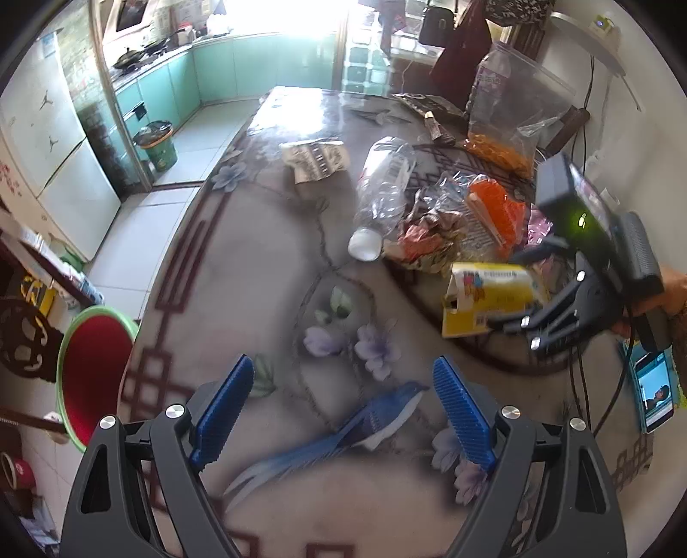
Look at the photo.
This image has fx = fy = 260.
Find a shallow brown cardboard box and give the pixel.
not visible
